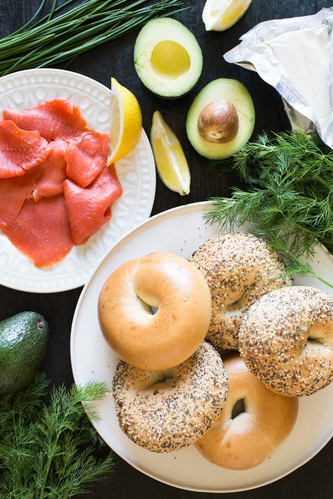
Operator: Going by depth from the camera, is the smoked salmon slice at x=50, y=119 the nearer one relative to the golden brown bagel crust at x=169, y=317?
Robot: no
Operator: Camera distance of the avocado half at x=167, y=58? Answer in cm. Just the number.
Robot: 49.0
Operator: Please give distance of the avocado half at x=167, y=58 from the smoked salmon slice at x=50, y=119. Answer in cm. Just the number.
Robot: 13.4
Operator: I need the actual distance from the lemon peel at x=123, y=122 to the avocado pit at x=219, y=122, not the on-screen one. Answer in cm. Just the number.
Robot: 9.4
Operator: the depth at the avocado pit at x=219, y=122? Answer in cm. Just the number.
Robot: 45.4
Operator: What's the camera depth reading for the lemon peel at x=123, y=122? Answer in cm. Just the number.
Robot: 47.4
